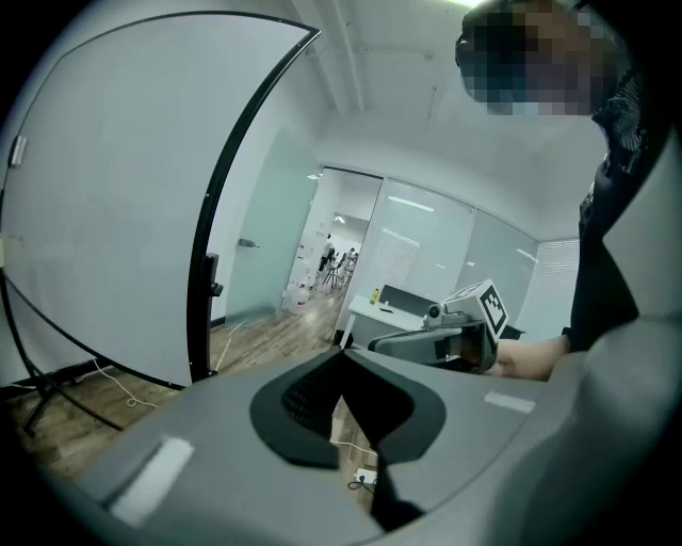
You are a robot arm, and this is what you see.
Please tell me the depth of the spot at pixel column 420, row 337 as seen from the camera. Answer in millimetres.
Its depth is about 159 millimetres.
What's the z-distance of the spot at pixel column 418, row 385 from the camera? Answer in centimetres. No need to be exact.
Roughly 6 centimetres from the viewpoint.
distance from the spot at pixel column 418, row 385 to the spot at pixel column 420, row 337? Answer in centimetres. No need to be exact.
~12 centimetres
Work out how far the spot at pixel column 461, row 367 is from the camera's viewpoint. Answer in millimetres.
157 millimetres or so.
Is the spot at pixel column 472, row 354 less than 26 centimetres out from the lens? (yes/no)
yes
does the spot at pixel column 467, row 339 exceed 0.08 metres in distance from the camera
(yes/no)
yes
